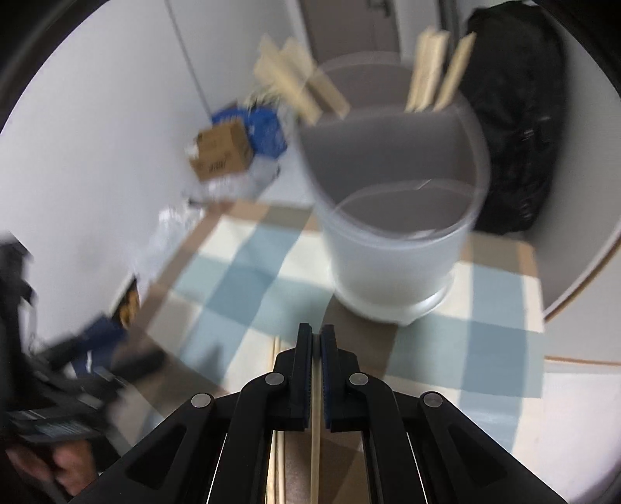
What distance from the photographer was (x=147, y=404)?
0.549ft

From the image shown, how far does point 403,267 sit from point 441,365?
96mm

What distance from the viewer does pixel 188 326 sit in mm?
218

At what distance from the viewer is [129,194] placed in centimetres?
72.5

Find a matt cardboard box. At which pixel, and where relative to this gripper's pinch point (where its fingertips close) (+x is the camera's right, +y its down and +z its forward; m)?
(221, 153), offset (-0.419, -0.538, 0.768)

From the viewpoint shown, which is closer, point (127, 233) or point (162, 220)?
point (127, 233)

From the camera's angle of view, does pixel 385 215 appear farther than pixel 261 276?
No

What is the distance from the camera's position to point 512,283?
177mm

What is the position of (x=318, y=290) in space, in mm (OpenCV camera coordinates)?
(1, 20, 219)

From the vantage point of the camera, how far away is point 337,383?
0.252 ft

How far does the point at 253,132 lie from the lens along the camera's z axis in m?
1.019

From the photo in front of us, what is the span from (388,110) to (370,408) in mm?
149

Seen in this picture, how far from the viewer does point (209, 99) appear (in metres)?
0.954

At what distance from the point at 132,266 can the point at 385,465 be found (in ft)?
3.660

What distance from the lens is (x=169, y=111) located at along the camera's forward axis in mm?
767

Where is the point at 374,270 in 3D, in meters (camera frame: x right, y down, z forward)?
(0.032, 0.001, 0.129)

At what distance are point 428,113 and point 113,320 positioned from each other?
1.099 meters

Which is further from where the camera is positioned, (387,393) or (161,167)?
(161,167)

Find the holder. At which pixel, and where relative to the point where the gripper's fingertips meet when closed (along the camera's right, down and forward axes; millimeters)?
(392, 248), offset (35, -46, -19)
